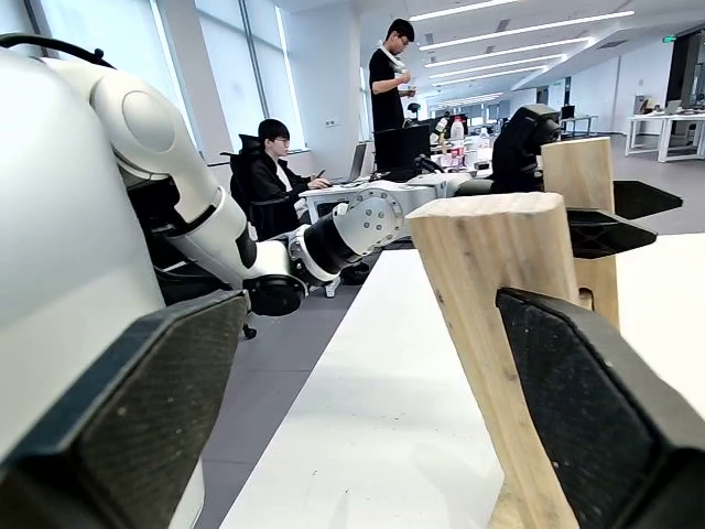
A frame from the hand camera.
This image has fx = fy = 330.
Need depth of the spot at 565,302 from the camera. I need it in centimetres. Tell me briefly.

Estimated at 7.9 cm.

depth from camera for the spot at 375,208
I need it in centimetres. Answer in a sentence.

The depth is 32.2 cm.

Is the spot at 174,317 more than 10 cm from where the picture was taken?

No

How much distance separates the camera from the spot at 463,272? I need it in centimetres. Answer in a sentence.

I'd estimate 11.6 cm.

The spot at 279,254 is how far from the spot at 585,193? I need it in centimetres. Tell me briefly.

Looks like 28.2 cm.

